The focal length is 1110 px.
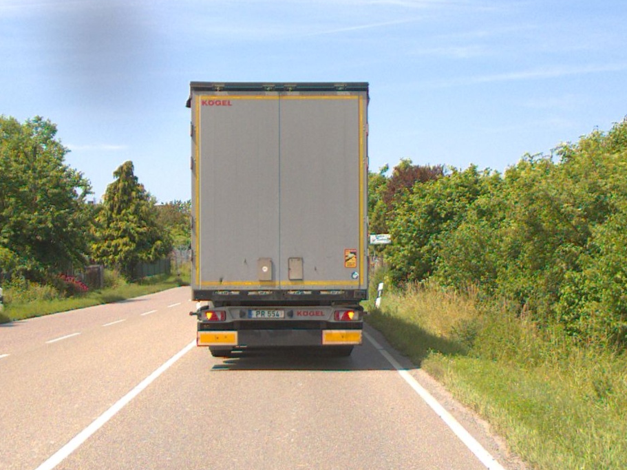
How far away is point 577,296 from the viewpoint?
68.3ft

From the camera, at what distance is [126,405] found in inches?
472

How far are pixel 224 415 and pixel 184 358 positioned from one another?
688cm

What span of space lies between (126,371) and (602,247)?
7.96 m

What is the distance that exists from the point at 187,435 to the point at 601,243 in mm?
10365

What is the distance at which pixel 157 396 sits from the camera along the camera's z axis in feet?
41.6

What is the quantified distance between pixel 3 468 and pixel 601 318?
39.2 feet

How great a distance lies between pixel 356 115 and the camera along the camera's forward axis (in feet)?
58.0

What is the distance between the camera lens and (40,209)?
49479 mm

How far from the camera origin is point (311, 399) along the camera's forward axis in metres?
12.7

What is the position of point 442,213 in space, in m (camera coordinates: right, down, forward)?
(4.12, -0.65, 35.48)

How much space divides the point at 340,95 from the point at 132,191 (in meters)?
57.6

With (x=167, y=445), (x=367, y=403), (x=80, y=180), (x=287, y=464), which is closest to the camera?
(x=287, y=464)

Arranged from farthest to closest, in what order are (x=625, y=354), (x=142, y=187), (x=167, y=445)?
(x=142, y=187) → (x=625, y=354) → (x=167, y=445)

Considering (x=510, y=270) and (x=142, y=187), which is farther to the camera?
(x=142, y=187)

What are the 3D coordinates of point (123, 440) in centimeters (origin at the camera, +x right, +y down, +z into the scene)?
(-166, 171, 964)

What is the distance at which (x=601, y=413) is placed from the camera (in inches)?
423

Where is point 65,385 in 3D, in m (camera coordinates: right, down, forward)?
(-3.17, 1.84, 14.15)

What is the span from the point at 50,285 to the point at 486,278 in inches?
1001

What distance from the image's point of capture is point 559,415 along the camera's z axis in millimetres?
9432

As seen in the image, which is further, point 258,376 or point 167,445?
point 258,376

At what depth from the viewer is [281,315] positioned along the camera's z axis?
18003 mm

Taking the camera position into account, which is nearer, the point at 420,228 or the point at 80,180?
the point at 420,228
